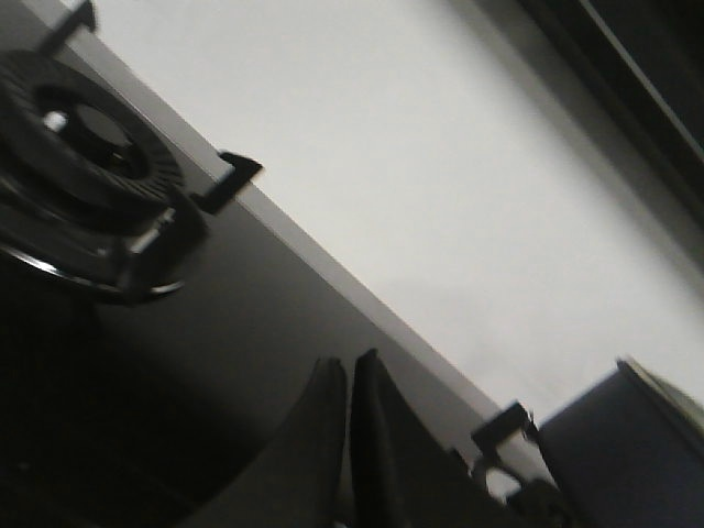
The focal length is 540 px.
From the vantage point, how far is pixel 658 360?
0.660 m

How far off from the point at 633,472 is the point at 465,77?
1.190 feet

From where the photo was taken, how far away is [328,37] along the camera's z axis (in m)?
0.512

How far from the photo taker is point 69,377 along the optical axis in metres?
0.210

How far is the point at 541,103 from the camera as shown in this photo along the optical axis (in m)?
0.540

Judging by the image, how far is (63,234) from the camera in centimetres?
25.7

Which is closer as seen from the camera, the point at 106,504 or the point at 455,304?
the point at 106,504

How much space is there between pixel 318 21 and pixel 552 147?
264 millimetres

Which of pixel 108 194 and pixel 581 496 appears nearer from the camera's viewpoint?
pixel 108 194

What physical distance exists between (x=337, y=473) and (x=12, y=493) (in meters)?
0.139

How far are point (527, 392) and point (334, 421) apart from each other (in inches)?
24.85

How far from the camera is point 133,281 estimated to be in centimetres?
25.1

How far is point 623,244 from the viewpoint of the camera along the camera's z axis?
23.47 inches

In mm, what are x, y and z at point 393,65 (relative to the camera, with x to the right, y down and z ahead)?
(39, -169, 522)

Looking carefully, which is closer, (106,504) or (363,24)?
(106,504)

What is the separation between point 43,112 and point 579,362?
602mm

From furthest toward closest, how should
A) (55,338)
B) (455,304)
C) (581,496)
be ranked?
(455,304) > (581,496) > (55,338)

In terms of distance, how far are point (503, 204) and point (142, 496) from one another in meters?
0.463

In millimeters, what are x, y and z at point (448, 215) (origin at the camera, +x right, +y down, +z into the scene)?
(101, -29, 574)

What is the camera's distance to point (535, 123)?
0.546m

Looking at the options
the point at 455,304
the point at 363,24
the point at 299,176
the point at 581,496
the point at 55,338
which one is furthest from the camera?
the point at 455,304

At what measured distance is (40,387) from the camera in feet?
0.646

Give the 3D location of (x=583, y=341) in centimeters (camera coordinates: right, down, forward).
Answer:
(27.0, 11.6, 63.8)
